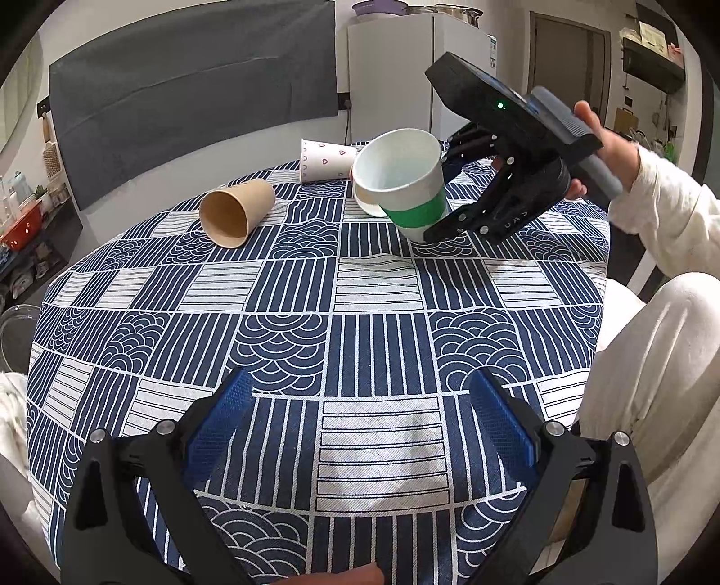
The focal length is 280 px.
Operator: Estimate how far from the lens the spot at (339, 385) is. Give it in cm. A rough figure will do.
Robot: about 17 centimetres
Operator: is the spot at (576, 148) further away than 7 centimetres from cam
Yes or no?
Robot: yes
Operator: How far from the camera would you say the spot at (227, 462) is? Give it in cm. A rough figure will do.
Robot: about 13 centimetres
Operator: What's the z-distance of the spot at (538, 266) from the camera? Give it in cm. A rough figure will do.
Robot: about 26 centimetres
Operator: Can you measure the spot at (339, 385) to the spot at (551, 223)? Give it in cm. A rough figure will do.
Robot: about 39 centimetres
